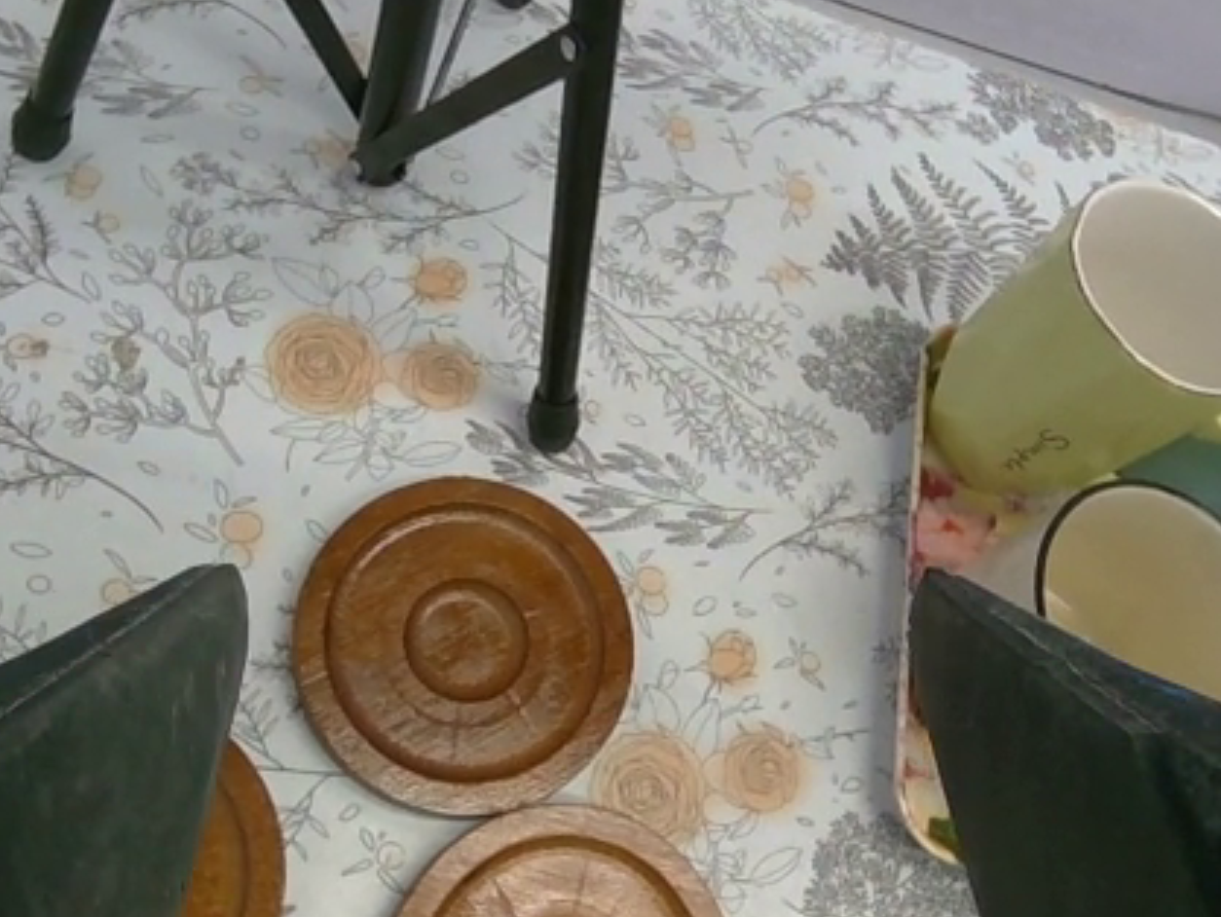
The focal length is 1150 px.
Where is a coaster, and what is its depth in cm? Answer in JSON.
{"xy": [460, 617], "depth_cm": 37.2}
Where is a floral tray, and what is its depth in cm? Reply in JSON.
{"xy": [959, 521], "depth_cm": 44.2}
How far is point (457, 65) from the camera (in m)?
0.468
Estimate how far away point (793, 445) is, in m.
0.440
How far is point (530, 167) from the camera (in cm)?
45.7
